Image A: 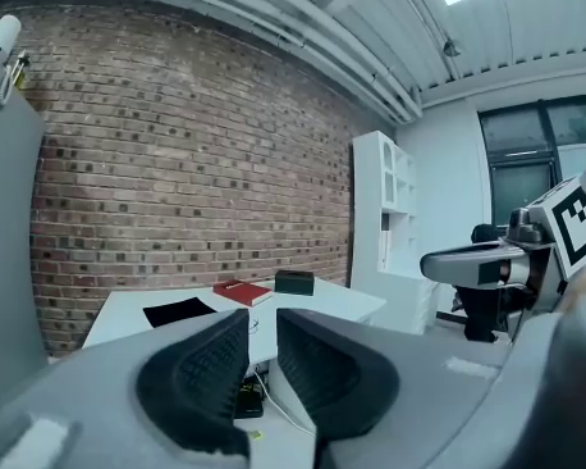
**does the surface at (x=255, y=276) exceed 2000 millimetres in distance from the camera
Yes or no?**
no

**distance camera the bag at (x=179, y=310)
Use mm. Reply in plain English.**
The camera is 646 millimetres from the bag at (x=179, y=310).

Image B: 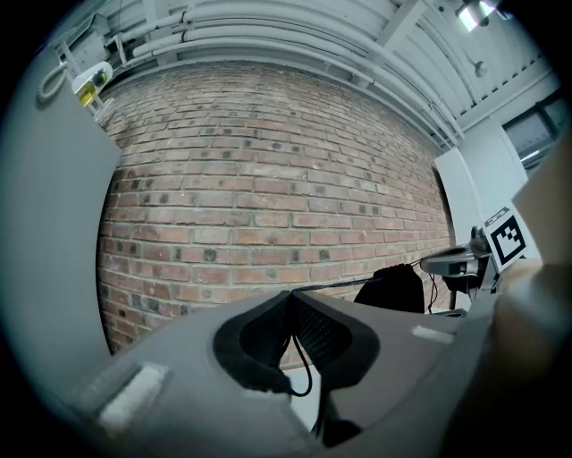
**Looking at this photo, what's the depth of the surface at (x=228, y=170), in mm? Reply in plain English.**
Its depth is about 420 millimetres.

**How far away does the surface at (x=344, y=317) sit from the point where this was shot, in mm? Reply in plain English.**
Roughly 62 millimetres.

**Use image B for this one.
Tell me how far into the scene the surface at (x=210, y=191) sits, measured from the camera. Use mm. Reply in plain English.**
Estimated at 394 millimetres.

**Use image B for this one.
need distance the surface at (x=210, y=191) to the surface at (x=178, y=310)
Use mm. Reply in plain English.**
It's about 389 millimetres.

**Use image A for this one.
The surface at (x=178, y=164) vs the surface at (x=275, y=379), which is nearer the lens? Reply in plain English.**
Looks like the surface at (x=178, y=164).

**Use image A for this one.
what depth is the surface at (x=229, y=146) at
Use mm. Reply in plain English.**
987 millimetres or so.

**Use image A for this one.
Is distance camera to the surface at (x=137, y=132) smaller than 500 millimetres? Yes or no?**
no

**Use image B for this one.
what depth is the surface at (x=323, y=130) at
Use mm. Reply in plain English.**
The depth is 561 millimetres.

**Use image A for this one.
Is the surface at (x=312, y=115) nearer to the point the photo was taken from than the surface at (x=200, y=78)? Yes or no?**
no

